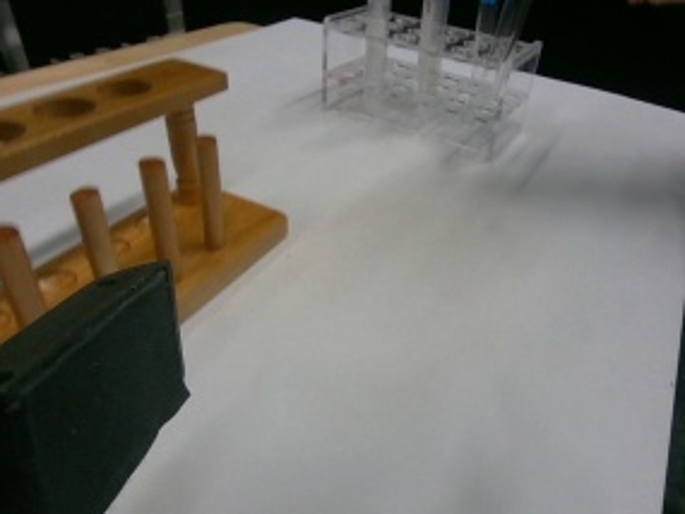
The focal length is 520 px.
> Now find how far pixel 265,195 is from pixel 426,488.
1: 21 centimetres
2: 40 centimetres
1: 21 centimetres
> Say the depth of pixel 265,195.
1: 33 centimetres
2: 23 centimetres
1: 33 centimetres
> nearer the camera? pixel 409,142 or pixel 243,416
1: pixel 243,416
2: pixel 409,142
1: pixel 243,416
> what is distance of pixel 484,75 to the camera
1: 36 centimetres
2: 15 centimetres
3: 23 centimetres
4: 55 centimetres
1: 36 centimetres
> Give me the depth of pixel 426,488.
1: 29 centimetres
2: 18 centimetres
2: 18 centimetres
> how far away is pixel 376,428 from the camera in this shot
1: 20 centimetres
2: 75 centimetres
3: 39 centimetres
1: 20 centimetres
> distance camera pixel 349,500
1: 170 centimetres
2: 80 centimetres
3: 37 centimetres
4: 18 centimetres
4: 18 centimetres
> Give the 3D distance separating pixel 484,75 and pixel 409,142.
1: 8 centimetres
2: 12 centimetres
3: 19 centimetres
1: 8 centimetres
